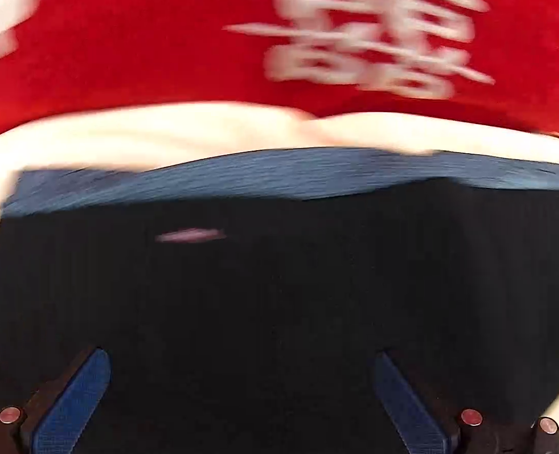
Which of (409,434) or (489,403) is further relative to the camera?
(489,403)

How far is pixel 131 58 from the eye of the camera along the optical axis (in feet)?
0.537

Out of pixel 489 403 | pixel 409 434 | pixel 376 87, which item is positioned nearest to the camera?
pixel 409 434

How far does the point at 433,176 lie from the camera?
21.7 centimetres

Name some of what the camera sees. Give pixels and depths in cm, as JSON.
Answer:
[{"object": "folded black pants", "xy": [287, 317], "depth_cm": 16.4}]

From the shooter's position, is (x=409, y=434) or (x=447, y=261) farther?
(x=447, y=261)

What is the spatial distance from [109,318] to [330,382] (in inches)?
4.94

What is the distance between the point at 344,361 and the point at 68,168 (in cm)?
21.4

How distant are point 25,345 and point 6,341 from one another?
1.7cm

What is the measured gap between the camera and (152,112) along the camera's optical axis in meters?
0.199

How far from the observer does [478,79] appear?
0.186 meters

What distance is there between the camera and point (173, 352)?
0.479 ft

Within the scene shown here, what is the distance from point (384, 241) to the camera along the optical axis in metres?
0.191

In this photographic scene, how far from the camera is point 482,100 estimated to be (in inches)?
8.04

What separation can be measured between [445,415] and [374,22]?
20.7 centimetres

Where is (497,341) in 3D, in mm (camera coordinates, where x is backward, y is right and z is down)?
(-167, 153, 72)

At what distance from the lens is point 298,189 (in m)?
0.198

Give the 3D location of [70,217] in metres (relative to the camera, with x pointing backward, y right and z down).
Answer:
(-0.167, -0.130, -0.009)
